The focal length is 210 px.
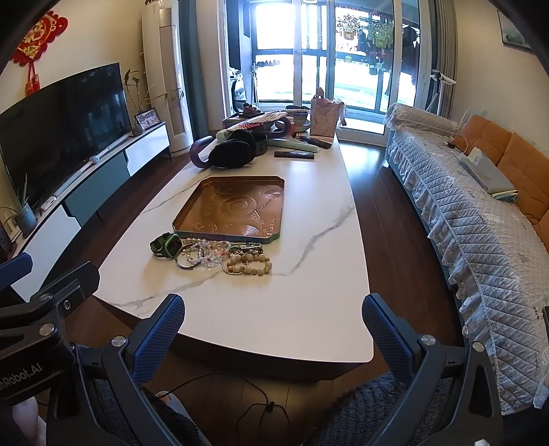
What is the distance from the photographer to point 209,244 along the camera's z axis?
17.12 inches

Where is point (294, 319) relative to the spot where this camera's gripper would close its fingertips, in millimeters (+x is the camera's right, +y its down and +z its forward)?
(33, 101, 188)

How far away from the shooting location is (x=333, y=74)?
5.590 feet

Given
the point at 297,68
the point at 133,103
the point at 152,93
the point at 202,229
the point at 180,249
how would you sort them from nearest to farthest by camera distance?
the point at 180,249 < the point at 202,229 < the point at 133,103 < the point at 152,93 < the point at 297,68

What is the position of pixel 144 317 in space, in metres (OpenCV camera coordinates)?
(-0.233, 0.152, 0.309)

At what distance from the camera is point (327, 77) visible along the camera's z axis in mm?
1741

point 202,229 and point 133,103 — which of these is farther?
point 133,103

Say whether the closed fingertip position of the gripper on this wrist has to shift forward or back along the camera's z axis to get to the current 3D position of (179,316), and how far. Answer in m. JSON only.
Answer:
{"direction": "back", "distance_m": 0.029}

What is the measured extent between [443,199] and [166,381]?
1.384 meters

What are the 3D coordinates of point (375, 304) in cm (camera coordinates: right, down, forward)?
(5.1, 3.6, 9.3)

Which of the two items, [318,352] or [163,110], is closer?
[318,352]

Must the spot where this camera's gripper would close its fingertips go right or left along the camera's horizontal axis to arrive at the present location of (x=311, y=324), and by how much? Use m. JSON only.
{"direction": "right", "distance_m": 0.059}

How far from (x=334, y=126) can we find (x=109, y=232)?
4.878ft

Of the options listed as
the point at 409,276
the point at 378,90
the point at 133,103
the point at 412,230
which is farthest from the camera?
the point at 378,90

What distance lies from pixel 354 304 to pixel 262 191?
38.2cm

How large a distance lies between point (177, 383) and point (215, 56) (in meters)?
2.598

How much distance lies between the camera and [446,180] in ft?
2.406

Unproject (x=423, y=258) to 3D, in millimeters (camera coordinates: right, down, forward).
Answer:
(763, 130, 875)

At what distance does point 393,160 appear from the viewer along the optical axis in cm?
138.7

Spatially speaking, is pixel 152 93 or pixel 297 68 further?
pixel 297 68

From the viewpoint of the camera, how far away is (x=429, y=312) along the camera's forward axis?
0.669 m

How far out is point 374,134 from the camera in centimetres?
201.2

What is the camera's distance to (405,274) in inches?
32.39

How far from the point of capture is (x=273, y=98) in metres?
3.225

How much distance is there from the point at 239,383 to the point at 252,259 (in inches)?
18.19

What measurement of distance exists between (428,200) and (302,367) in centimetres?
107.4

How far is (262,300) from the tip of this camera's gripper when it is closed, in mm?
229
